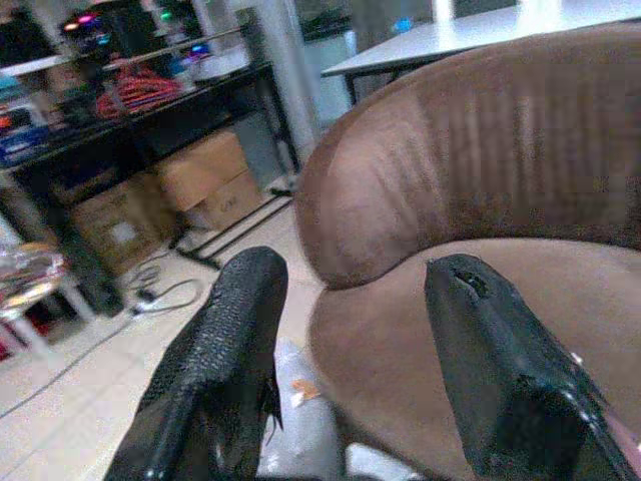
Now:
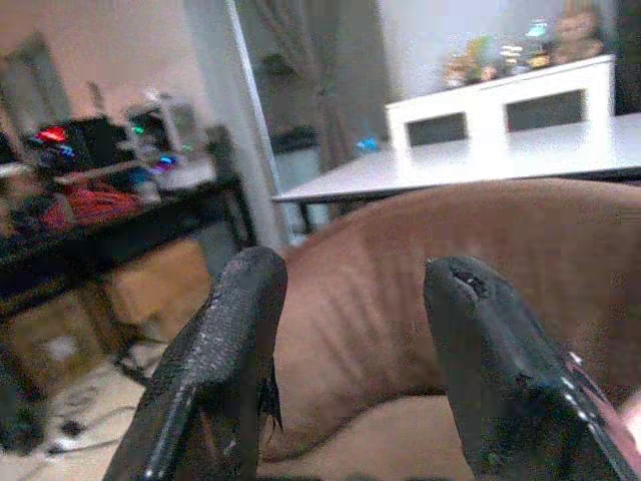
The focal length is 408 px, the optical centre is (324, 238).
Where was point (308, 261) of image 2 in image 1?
[367, 118]
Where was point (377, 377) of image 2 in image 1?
[429, 222]
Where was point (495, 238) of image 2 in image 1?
[547, 88]
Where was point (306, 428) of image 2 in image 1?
[370, 261]
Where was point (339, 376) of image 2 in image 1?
[395, 219]
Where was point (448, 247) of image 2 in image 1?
[500, 99]
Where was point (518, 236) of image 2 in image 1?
[571, 84]
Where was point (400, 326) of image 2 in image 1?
[451, 176]
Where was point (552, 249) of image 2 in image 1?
[604, 92]
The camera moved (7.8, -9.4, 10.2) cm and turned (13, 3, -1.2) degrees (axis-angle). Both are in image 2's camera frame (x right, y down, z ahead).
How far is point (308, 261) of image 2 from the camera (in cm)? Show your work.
In image 1: (367, 118)
Lens distortion: small
With the camera's turn undone = (367, 118) rotated by (-13, -3, 1.2) degrees = (346, 215)
Shift in y = 215 - 261 = -46 px
Pixels from centre = 215 - 238 = -23 px
Depth = (focal length × move down - pixels from centre × move ahead) / shift = (408 × (-9.4) - (-23) × 10.2) / (-46) = (-3835.2 - (-234.6)) / (-46) = -3600.6 / (-46) = 78.3 cm
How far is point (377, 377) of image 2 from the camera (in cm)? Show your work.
In image 1: (429, 222)
Lens distortion: small
With the camera's turn undone = (429, 222) rotated by (-13, -3, 1.2) degrees = (407, 317)
Shift in y = 317 - 377 = -60 px
Pixels from centre = 317 - 238 = 79 px
Depth = (focal length × move down - pixels from centre × move ahead) / shift = (408 × (-9.4) - 79 × 10.2) / (-60) = (-3835.2 - 805.8) / (-60) = -4641 / (-60) = 77.3 cm
